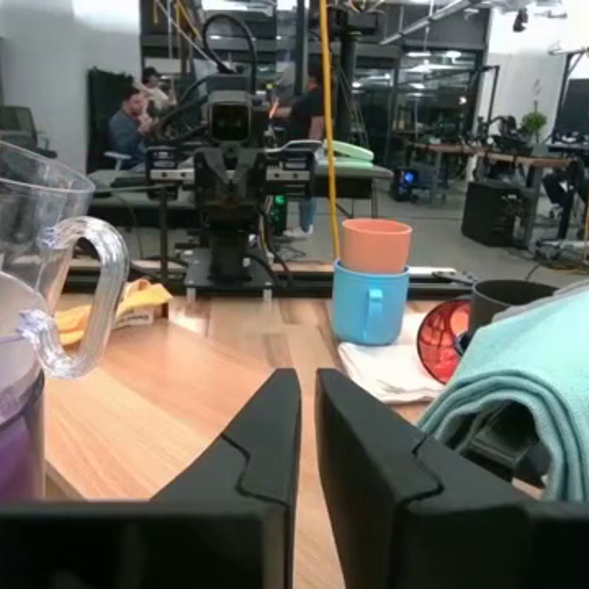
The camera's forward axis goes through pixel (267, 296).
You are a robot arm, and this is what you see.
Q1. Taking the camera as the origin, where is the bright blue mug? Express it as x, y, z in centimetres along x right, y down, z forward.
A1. (11.8, -0.3, 57.8)

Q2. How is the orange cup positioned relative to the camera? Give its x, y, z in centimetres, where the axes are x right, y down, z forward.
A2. (12.3, -6.4, 56.8)

